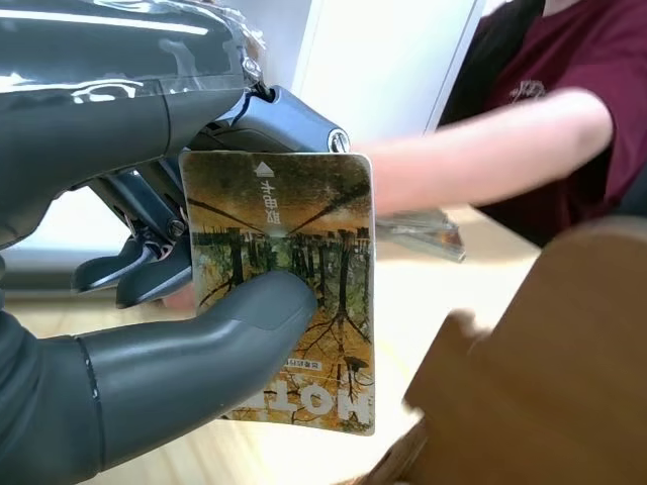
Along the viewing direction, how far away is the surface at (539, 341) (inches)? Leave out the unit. 2.3
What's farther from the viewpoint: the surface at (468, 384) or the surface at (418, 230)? surface at (418, 230)
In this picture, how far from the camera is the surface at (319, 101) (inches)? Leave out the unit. 16.1
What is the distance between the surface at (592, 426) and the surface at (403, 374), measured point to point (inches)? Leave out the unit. 6.8
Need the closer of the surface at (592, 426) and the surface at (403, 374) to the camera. surface at (592, 426)
